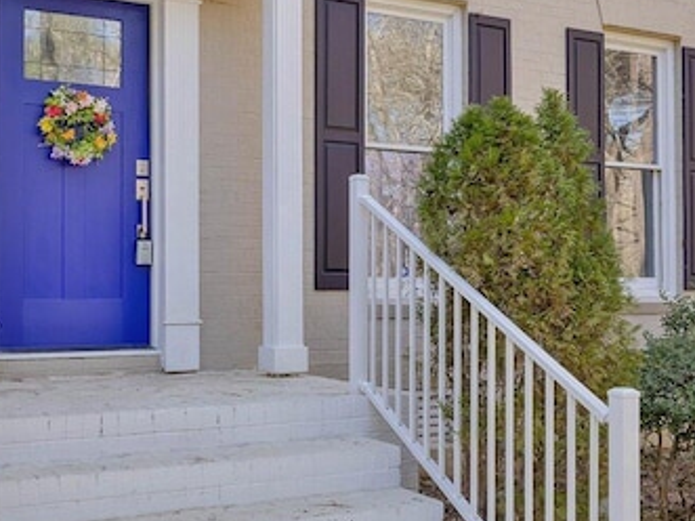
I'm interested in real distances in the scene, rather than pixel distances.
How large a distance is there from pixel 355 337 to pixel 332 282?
1192 mm

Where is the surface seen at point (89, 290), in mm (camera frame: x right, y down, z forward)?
(-1312, 154, 5243)

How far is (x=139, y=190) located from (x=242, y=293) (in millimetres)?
800

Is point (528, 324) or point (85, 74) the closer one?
point (528, 324)

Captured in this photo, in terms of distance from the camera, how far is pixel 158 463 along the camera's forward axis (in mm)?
3855

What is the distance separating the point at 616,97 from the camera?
7.35 meters

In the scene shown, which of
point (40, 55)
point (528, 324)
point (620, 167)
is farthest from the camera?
point (620, 167)

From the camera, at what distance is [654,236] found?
24.7 ft

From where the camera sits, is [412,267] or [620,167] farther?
[620,167]

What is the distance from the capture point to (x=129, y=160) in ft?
17.5

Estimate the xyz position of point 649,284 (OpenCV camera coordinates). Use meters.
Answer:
(2.13, 0.16, 7.46)

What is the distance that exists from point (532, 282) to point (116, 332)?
2320 mm

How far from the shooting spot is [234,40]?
5.63m

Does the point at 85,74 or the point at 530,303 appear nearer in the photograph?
the point at 530,303

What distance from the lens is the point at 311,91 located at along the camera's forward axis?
5.82 meters

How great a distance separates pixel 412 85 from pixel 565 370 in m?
3.10

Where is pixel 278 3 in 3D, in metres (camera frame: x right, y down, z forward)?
(-0.34, -1.28, 5.09)

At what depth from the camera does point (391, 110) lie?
20.7 feet

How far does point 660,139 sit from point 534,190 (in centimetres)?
387

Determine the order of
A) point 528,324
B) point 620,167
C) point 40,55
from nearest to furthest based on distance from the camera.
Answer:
point 528,324
point 40,55
point 620,167

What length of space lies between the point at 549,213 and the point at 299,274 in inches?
61.5

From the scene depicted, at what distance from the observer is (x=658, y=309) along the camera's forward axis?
24.0ft

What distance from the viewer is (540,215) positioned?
4.01 metres
